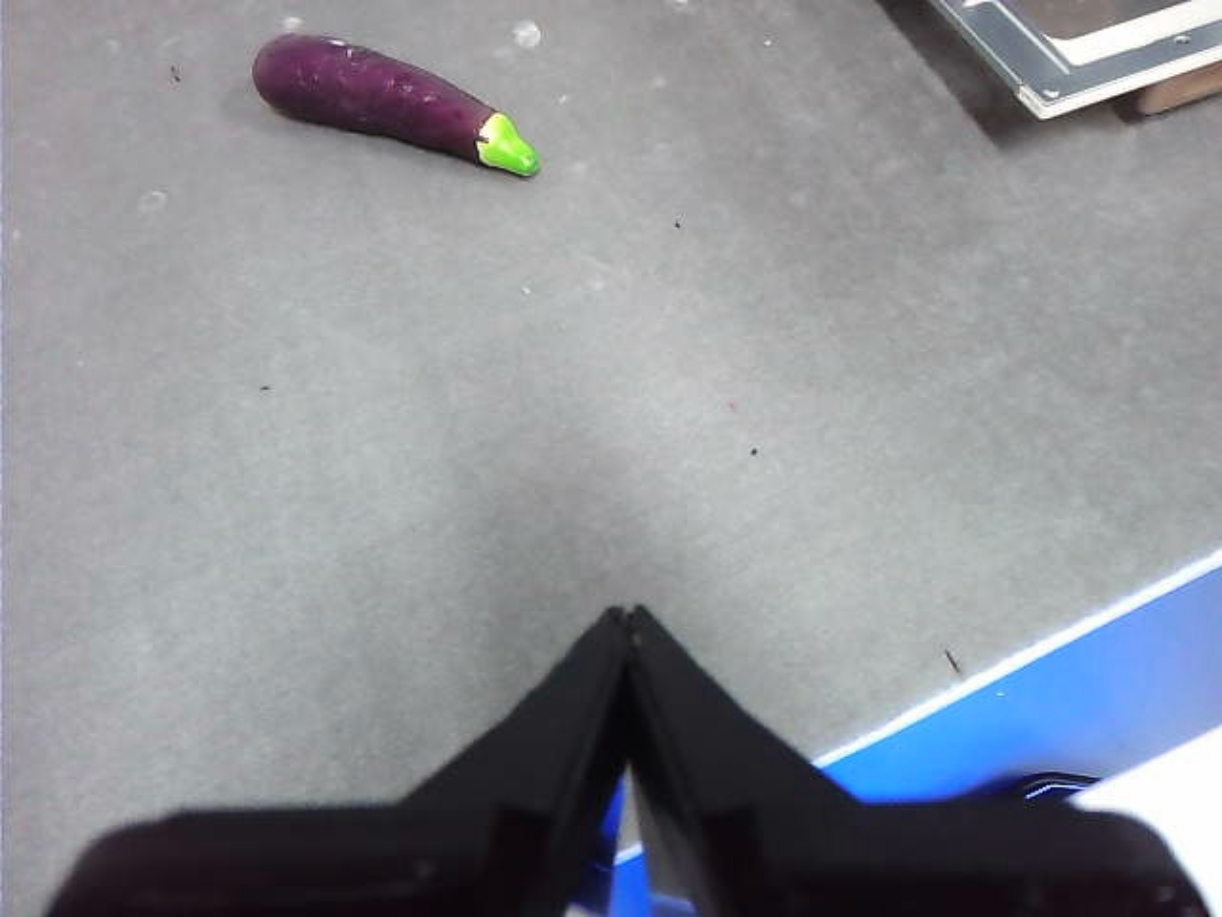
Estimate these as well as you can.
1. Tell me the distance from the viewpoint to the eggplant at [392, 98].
0.448 m
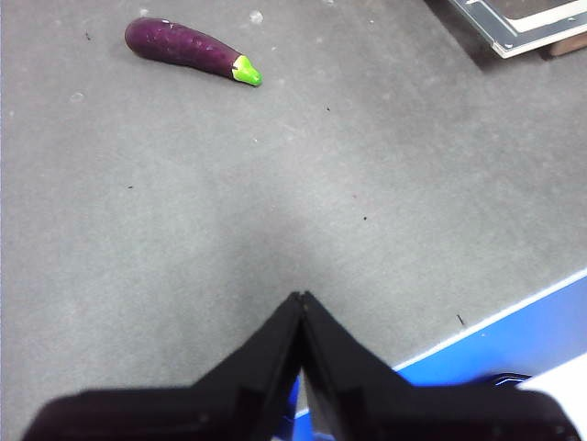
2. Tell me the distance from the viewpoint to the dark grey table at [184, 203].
0.398 m
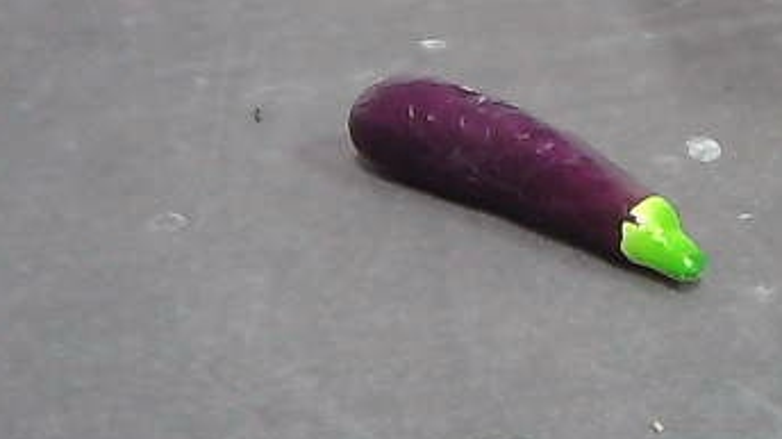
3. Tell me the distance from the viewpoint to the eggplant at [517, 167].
0.386 m
